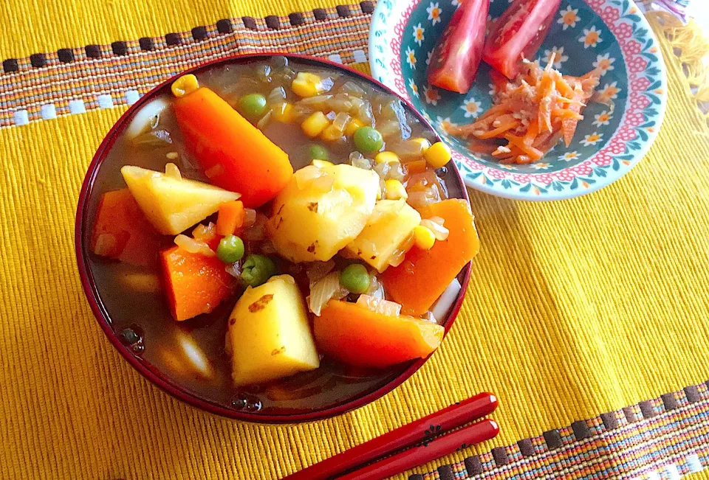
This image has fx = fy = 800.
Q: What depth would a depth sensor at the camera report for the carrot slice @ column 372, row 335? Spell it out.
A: Twenty-seven centimetres
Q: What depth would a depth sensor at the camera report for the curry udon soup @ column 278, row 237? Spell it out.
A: Twenty-eight centimetres
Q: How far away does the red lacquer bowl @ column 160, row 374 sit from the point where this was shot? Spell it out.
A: Twenty-seven centimetres
